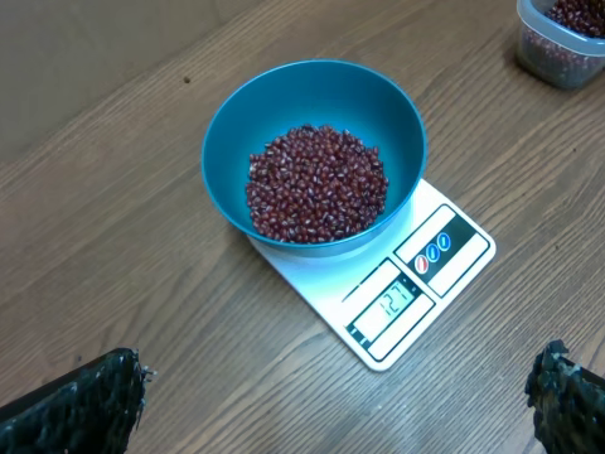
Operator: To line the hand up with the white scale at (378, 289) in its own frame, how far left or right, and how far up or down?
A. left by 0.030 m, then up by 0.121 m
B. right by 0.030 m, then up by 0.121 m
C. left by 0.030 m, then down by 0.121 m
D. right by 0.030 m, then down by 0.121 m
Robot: D
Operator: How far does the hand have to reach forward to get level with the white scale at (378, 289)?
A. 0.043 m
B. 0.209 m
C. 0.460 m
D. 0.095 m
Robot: B
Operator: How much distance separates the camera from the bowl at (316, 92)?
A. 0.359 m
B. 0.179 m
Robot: A
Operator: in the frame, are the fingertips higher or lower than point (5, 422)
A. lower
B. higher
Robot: B
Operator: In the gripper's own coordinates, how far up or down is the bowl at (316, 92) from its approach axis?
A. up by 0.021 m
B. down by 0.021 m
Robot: A
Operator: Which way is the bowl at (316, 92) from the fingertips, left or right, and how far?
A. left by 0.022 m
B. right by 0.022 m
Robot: A
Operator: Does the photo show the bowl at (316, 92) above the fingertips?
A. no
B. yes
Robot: B
